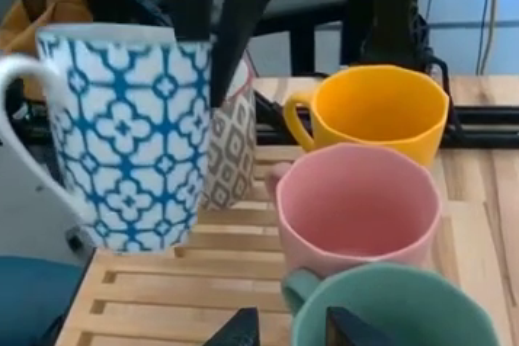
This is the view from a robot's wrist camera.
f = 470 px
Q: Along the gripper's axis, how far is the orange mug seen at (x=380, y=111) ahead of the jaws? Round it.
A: 26 cm
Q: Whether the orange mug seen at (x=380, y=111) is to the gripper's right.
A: yes
